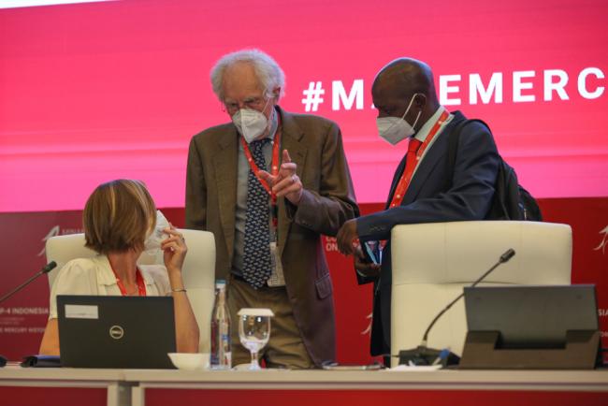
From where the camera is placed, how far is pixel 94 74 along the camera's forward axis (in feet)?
33.1

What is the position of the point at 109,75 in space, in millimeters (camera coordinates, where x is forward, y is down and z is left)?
(10062, -688, 1045)

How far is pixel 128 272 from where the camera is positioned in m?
5.62

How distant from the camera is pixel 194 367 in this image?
420 centimetres

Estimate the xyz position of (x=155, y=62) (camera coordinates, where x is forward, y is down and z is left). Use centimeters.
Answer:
(998, -75, 79)

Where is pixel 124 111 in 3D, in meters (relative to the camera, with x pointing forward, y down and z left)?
(9.97, -0.49, 0.96)

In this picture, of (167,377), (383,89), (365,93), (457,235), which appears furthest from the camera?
(365,93)

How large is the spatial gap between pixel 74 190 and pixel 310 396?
20.7 feet

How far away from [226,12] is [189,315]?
4437 mm

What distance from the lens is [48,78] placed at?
10.2 meters

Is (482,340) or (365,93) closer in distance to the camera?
(482,340)

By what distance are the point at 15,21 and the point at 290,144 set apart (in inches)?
165

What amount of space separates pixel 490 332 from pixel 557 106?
4.95m

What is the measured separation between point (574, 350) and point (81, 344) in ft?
3.83

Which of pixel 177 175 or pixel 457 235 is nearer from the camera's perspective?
pixel 457 235

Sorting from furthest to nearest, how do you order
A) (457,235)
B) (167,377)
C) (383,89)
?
(383,89) > (457,235) > (167,377)

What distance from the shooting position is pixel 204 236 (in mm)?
5941

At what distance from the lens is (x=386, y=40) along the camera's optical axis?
30.6 feet

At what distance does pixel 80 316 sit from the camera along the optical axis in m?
4.37

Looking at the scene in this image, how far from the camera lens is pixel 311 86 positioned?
31.0 ft

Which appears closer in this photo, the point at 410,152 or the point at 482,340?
the point at 482,340

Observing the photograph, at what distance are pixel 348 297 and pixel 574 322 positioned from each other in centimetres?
471

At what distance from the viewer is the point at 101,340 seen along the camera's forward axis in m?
4.37
